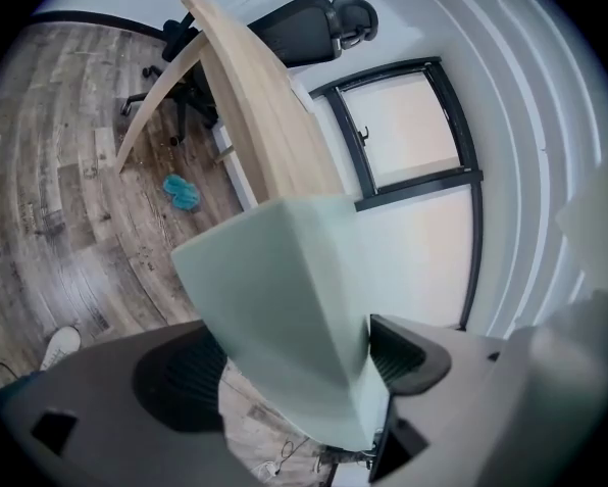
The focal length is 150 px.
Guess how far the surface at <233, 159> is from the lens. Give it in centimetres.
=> I'd estimate 102.0 cm.
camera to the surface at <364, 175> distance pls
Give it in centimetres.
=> Somewhere near 98.4 cm.
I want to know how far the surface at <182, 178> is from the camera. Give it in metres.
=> Its depth is about 0.687 m.
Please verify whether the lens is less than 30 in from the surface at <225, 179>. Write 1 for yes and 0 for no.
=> 0
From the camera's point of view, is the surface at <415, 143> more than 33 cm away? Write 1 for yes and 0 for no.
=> 1
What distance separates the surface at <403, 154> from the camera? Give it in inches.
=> Maybe 34.7 in.
